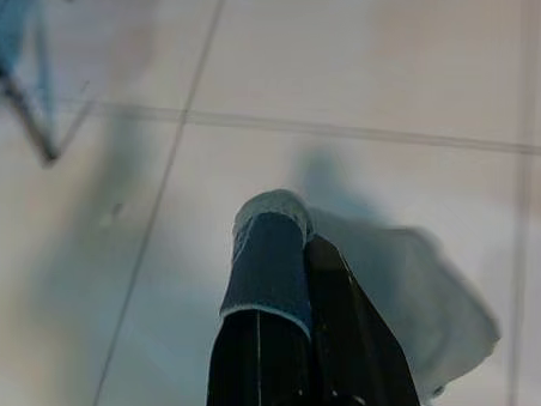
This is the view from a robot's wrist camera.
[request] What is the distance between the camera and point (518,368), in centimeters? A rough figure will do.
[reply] approximately 62 centimeters
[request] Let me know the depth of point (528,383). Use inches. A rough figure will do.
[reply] approximately 24 inches
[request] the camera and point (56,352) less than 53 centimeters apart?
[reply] no
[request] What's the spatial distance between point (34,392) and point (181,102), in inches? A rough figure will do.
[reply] approximately 22 inches
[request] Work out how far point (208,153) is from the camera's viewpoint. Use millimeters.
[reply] approximately 843 millimeters
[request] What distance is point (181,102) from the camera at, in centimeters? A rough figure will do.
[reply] approximately 89 centimeters
